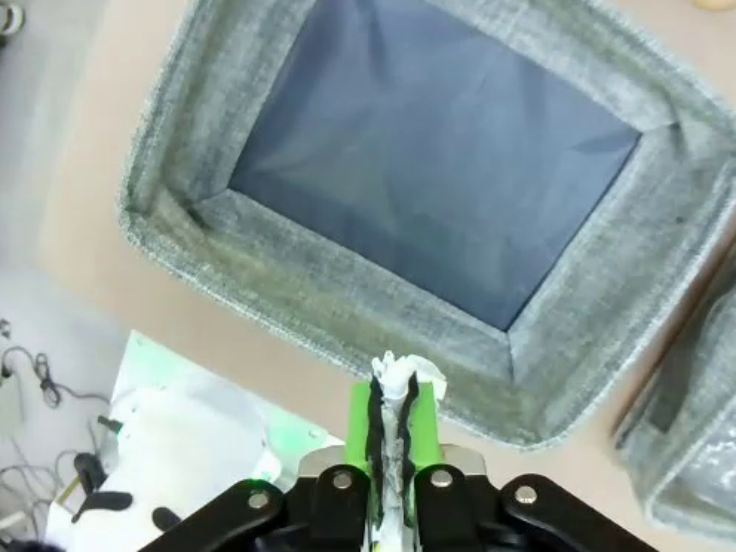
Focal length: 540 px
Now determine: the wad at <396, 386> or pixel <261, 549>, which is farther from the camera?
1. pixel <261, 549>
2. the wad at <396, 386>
2.
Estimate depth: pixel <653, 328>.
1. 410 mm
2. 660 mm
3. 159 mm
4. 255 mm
4.
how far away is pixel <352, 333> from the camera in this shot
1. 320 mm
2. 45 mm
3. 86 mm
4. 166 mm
1.
